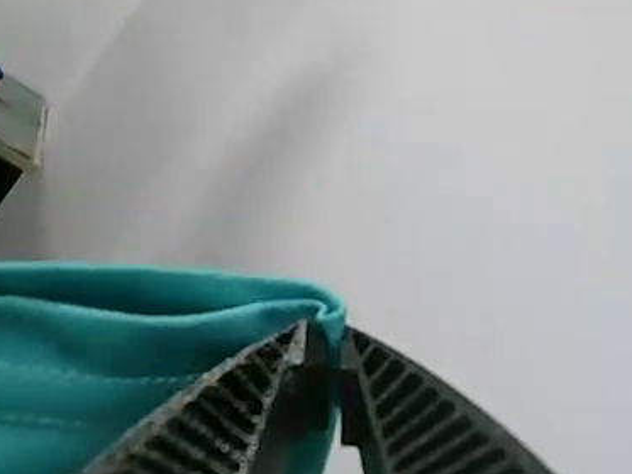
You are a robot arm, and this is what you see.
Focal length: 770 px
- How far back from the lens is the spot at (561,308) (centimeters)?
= 63.6
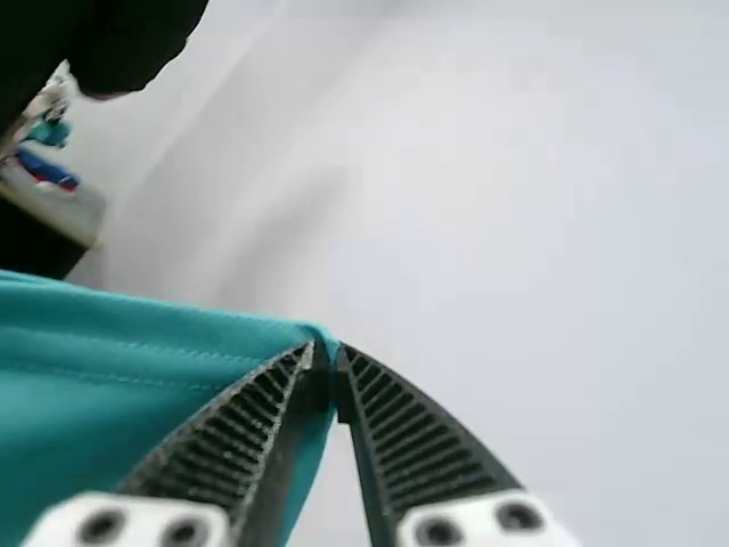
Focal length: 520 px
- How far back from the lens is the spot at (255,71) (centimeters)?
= 140.1
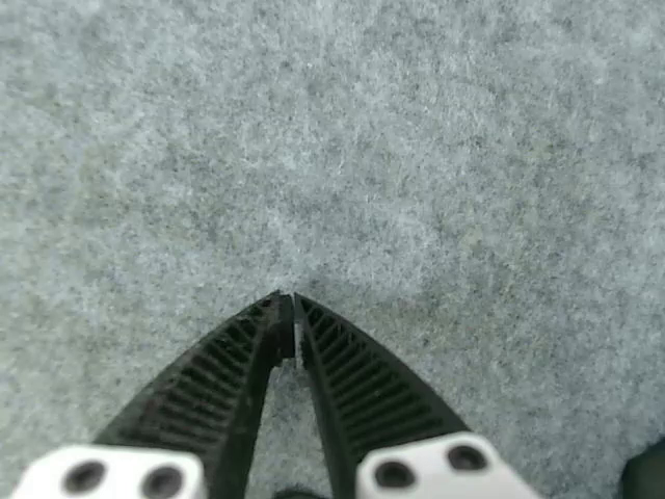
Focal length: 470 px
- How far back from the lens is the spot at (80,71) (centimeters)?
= 13.1
